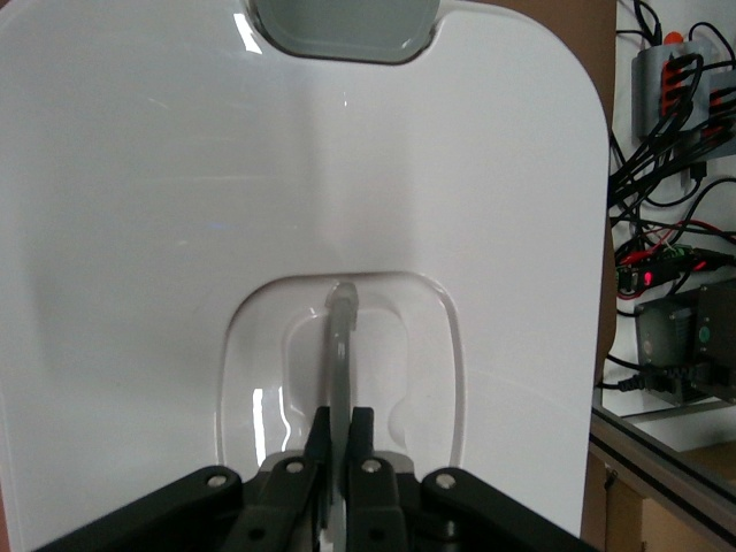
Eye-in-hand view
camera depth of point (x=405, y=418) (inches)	7.0
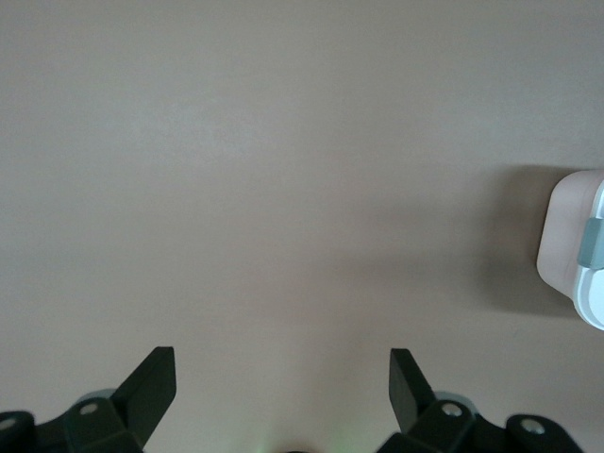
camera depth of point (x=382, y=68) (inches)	22.7
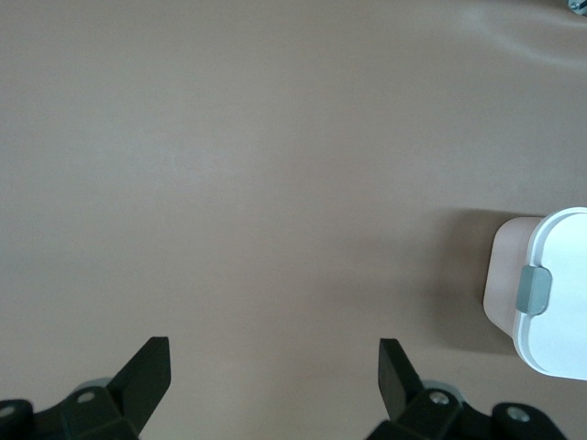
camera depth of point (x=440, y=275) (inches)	24.9
